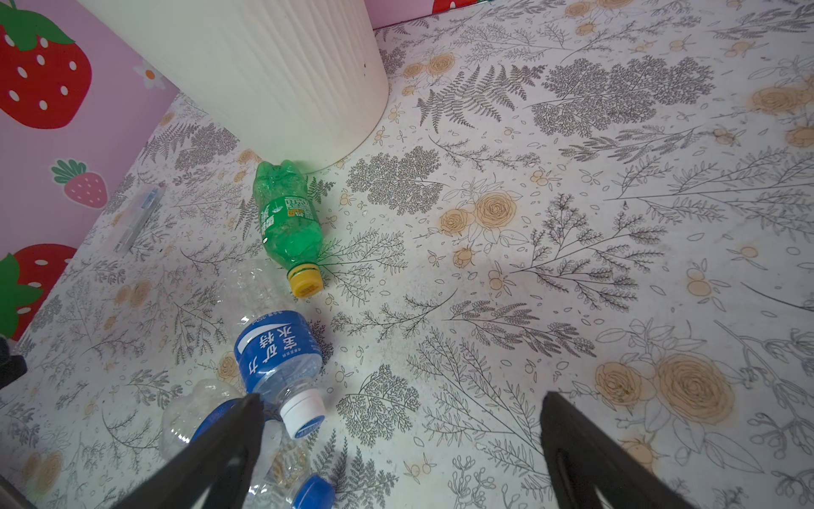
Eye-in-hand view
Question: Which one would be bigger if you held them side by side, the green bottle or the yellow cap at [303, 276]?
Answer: The green bottle.

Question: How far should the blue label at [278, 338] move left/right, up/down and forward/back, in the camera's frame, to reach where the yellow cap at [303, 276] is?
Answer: Right by 0.3 inches, up by 1.7 inches and forward by 1.5 inches.

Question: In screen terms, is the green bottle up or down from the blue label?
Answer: Up.

